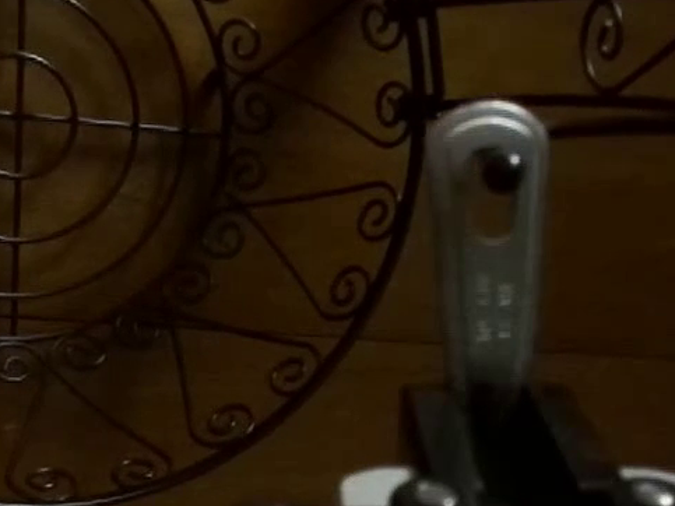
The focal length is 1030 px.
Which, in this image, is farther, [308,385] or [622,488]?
[308,385]

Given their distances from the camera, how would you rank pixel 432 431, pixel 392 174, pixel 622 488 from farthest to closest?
1. pixel 392 174
2. pixel 432 431
3. pixel 622 488

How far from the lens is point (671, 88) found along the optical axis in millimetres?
724

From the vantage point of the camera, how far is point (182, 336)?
511 mm

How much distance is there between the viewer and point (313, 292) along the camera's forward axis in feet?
1.64

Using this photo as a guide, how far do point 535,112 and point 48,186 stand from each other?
12.41 inches

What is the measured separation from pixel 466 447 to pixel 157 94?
389 mm

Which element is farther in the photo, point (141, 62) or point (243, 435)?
point (141, 62)

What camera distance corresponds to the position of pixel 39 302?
482 mm

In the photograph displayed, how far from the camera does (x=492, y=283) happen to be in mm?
157

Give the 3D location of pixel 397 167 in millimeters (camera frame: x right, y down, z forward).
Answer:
(28, -40, 491)

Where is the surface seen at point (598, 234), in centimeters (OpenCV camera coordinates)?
(17.4, -1.1, 69.9)

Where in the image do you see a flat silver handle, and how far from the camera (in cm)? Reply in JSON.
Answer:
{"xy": [489, 253], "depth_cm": 15.6}

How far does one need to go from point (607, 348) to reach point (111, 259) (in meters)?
0.38

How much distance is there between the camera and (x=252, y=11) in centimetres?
51.2

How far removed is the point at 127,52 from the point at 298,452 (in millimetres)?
243

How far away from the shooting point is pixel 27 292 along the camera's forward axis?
0.48 m

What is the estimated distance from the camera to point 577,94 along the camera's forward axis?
0.67m
